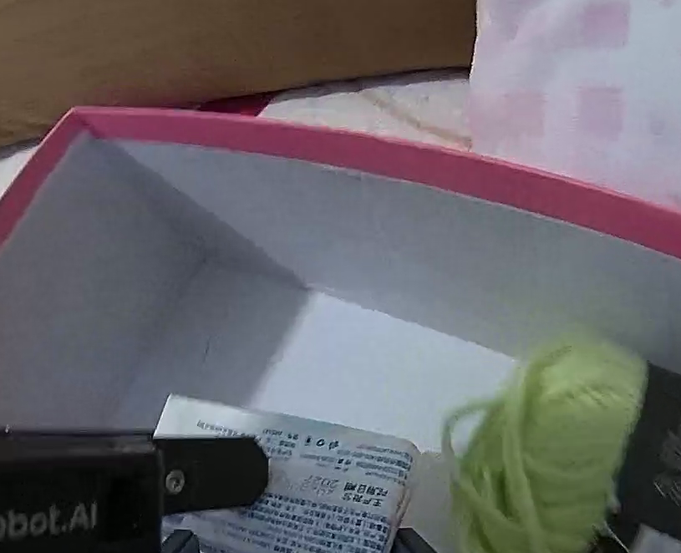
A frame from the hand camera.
Input: How far away from the viewer does point (498, 268) sit in centimeters?
Output: Approximately 17.3 centimetres.
Input: When you look at this picture and think about how far things are from the camera, which would you say is nearer, point (312, 93) or point (316, 153)?
Output: Point (316, 153).
Input: Depth of point (309, 483) from the viewer in centimeters?
Output: Approximately 13.6 centimetres.
Input: Tell me how far into the scene point (446, 240) sits, measured from the camera. Give it in centimeters.
Output: Approximately 17.7 centimetres.
Input: Give me the depth of point (204, 65). Give it in centimeters.
Output: Approximately 31.8 centimetres.
Input: Need depth of point (373, 127) from the camera. Give it in centimeters.
Output: Approximately 30.5 centimetres.
